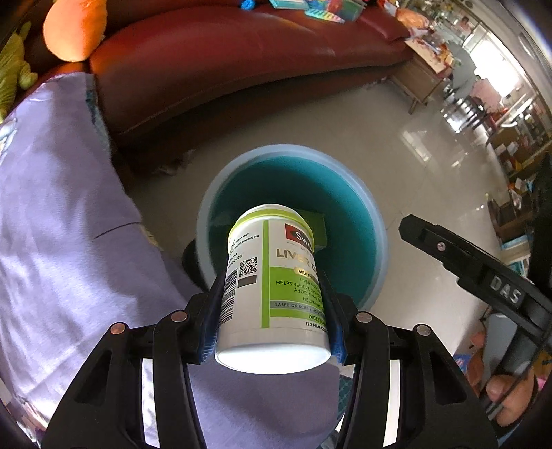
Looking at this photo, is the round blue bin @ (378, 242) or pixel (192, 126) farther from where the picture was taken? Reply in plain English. Of the pair the round blue bin @ (378, 242) and pixel (192, 126), the one farther out is pixel (192, 126).
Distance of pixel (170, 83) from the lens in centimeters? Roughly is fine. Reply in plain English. Judging by eye, pixel (170, 83) is 32 centimeters from the camera.
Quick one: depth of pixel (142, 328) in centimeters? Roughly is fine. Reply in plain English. The distance from the camera to pixel (142, 328) is 7 centimeters.
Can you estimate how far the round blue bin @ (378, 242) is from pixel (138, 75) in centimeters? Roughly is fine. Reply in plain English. The actual distance between pixel (138, 75) and the round blue bin @ (378, 242) is close to 52 centimeters.
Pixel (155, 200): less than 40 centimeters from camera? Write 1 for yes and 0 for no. 0
